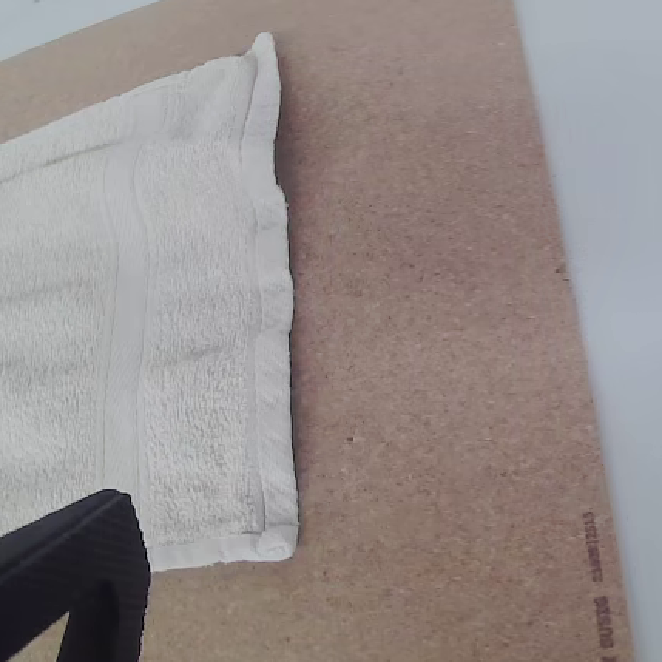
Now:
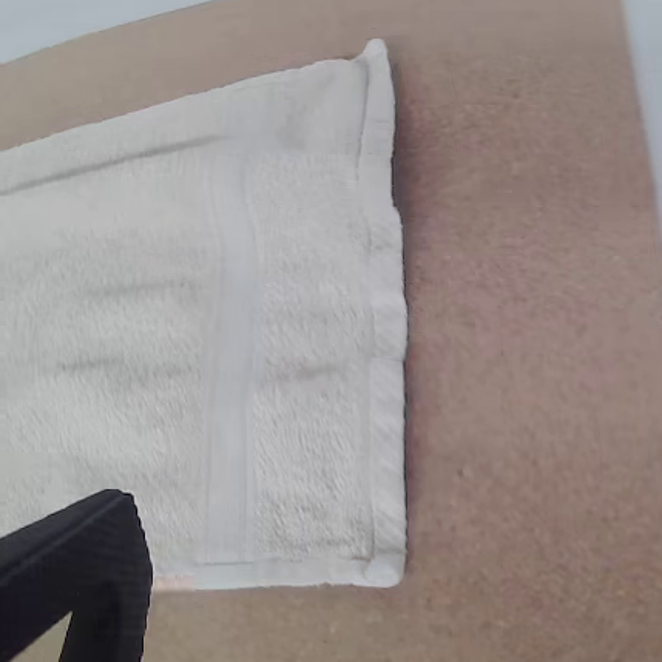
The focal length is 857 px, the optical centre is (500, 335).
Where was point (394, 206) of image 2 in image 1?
[277, 185]
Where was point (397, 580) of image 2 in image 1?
[289, 553]
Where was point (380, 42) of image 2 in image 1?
[268, 35]
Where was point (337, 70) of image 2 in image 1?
[227, 66]
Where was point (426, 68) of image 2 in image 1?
[311, 58]
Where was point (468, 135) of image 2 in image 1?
[351, 114]
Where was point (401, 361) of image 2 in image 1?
[287, 333]
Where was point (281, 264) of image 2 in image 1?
[171, 252]
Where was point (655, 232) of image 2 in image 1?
[541, 187]
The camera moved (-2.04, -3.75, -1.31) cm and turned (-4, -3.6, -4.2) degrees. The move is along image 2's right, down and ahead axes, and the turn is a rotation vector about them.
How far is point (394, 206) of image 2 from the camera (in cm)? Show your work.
Same point in image 1: (277, 185)
Lens distortion: too large to triangulate
Depth ~ 35.9 cm
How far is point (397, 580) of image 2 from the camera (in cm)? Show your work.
Same point in image 1: (289, 553)
Lens distortion: too large to triangulate
Depth ~ 29.1 cm
